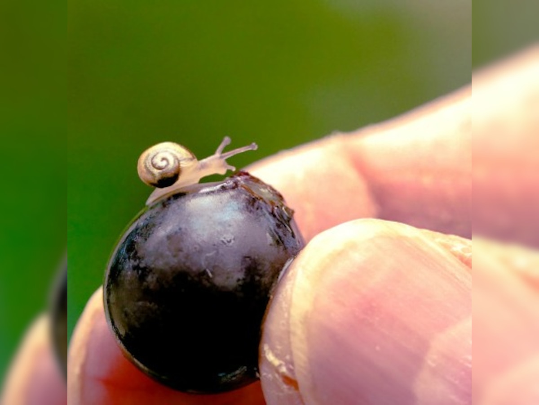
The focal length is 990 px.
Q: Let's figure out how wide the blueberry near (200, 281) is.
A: 1.6 centimeters
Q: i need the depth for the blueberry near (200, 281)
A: 7.1 centimeters
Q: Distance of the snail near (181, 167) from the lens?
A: 8.0 centimeters
